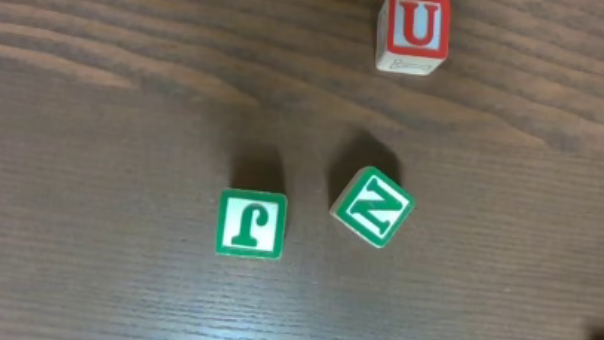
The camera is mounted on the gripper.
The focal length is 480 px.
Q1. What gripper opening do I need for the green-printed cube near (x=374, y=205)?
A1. Width-wise, the green-printed cube near (x=374, y=205) comes in at 31 millimeters.

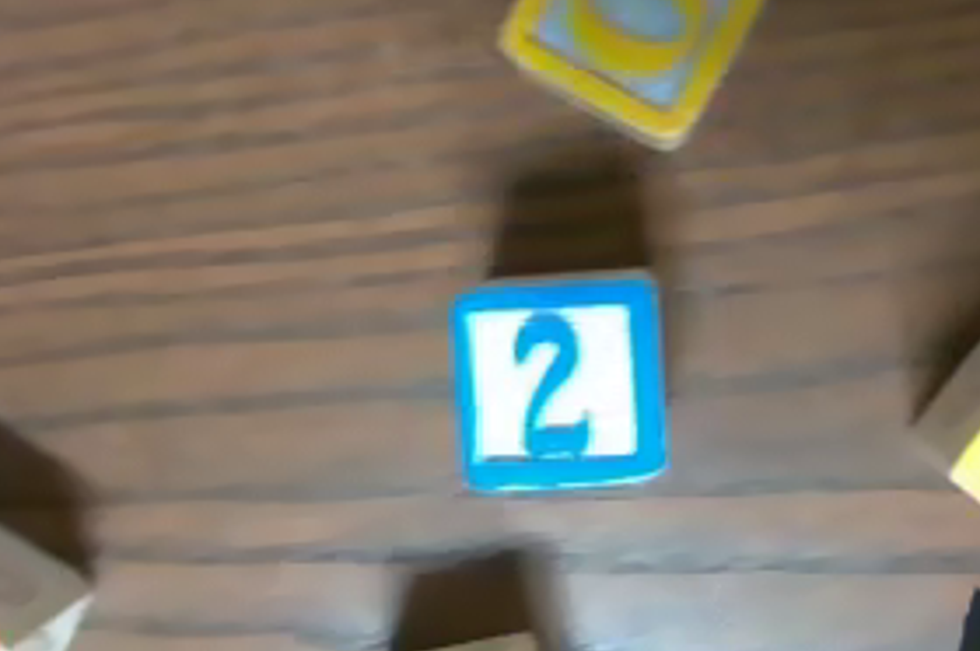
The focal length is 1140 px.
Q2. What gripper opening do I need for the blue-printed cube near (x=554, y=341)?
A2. Width-wise, the blue-printed cube near (x=554, y=341) comes in at 30 millimeters.

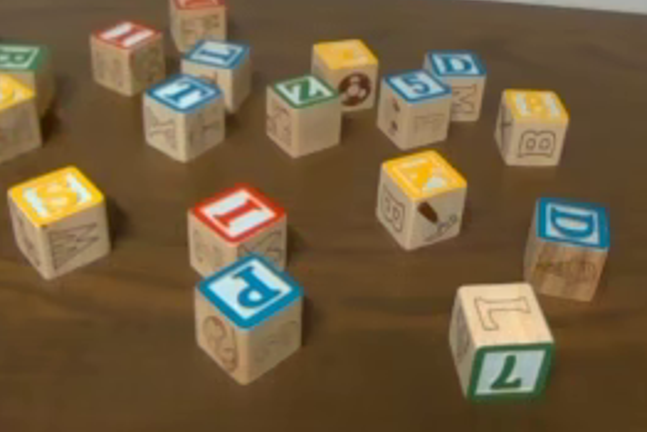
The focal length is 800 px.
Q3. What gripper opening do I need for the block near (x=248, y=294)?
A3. Width-wise, the block near (x=248, y=294) comes in at 42 millimeters.

